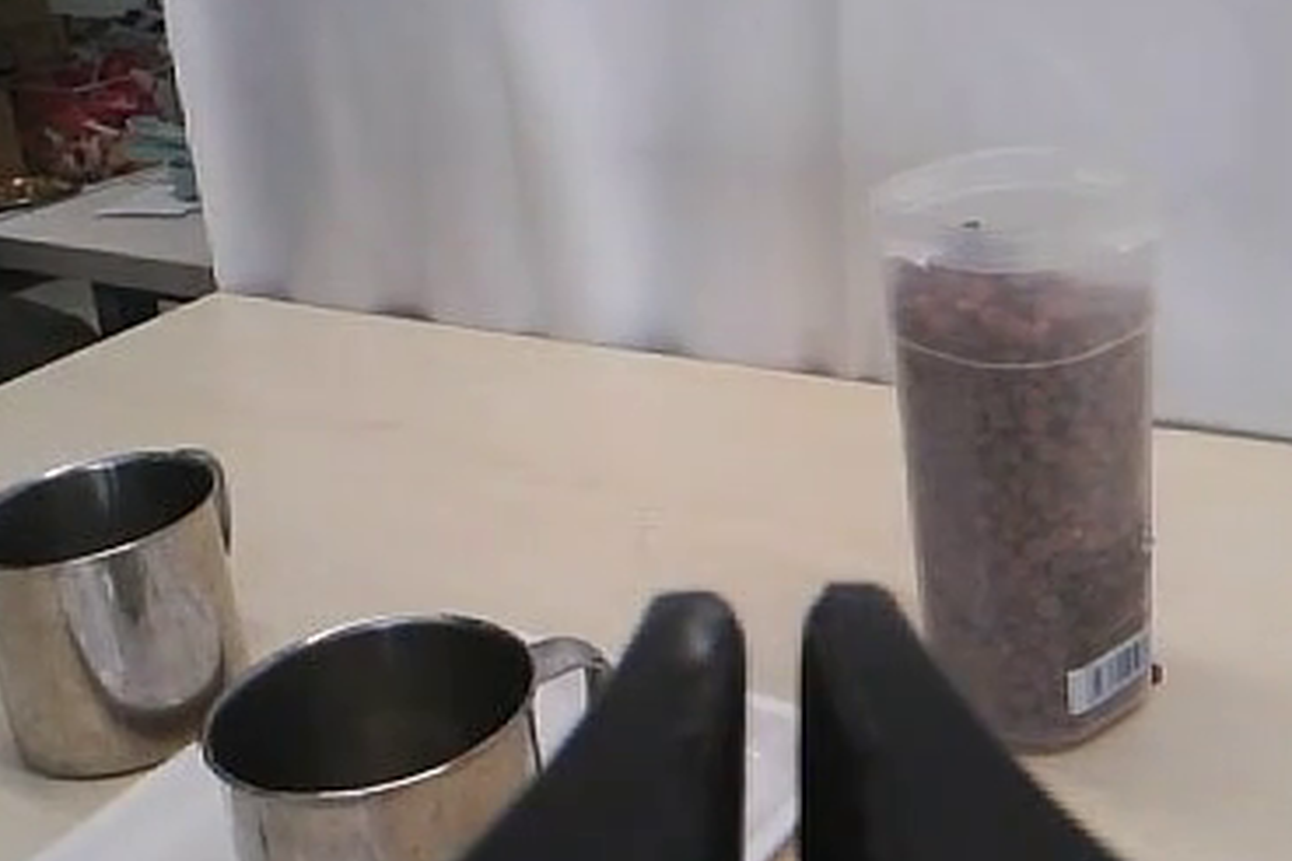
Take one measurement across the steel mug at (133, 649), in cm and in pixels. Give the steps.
True size ≈ 10.0 cm
Opposite edges: (71, 466), (169, 754)
Size in pixels = √((169 - 71)² + (754 - 466)²) = 304 px
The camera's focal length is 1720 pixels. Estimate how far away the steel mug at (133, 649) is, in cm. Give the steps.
Depth = focal length × true size / size in pixels = 1720 × 10.0 / 304 = 56.6 cm
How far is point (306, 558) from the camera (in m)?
0.69
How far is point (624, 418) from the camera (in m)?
0.80
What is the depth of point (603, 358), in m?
0.88
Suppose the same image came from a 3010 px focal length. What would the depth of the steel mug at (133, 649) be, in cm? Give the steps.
Depth = focal length × true size / size in pixels = 3010 × 10.0 / 304 = 99.0 cm
